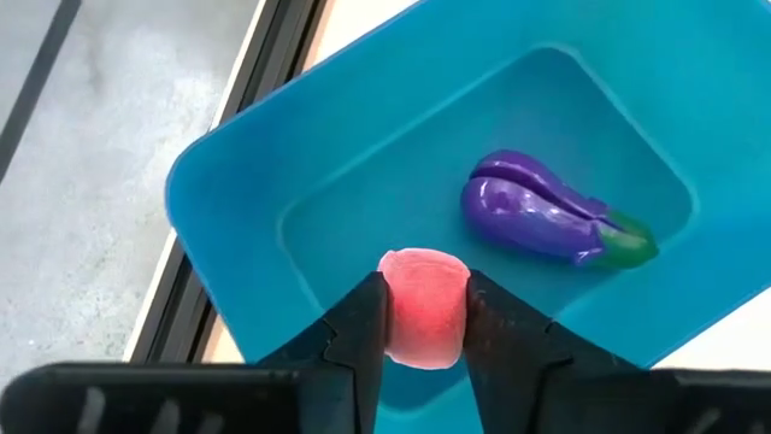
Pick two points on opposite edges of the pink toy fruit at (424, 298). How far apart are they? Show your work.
Real size ≈ 2.9 cm
Endpoints: (424, 248), (424, 369)
Size in the image = 369 - 248 = 121 px
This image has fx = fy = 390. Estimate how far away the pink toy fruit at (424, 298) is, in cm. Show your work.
Depth = focal length · real size / size in the image = 390 · 2.9 / 121 = 9.3 cm
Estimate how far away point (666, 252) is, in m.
0.16
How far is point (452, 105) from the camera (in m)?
0.18
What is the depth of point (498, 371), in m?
0.07
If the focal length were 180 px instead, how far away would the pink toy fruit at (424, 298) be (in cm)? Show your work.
Depth = focal length · real size / size in the image = 180 · 2.9 / 121 = 4.3 cm
